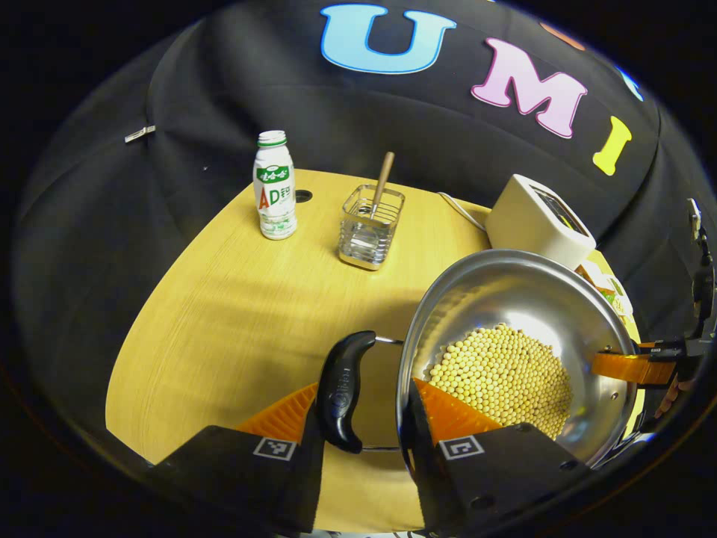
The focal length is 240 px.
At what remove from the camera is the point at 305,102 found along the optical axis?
458mm

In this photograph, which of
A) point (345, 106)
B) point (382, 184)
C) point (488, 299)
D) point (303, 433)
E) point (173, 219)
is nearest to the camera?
point (303, 433)

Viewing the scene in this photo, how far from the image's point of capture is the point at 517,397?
152 mm

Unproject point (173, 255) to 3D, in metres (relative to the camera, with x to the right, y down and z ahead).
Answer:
(-0.603, -0.052, 0.608)

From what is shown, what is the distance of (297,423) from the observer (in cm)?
8.4

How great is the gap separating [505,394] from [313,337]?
22.4 centimetres

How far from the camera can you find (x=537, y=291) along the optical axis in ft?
0.647

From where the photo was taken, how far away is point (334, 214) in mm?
459

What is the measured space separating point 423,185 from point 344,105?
347 mm

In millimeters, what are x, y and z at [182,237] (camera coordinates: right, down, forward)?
(-577, -119, 623)

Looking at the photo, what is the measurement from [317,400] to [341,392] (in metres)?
0.015

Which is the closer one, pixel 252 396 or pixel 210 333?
pixel 252 396

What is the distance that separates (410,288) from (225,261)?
0.293m

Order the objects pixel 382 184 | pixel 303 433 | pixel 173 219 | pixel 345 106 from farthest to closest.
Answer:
1. pixel 173 219
2. pixel 345 106
3. pixel 382 184
4. pixel 303 433

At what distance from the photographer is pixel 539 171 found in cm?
52.2

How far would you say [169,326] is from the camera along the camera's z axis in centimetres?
24.1

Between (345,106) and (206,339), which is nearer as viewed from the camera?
(206,339)

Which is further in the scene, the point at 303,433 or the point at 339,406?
the point at 339,406

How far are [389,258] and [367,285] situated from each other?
74mm

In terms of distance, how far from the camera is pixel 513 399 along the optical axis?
0.493 feet

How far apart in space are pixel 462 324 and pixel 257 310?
246 mm

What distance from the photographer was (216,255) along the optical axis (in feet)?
1.116

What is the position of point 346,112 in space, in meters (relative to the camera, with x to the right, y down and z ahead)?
(-0.033, -0.455, 0.489)
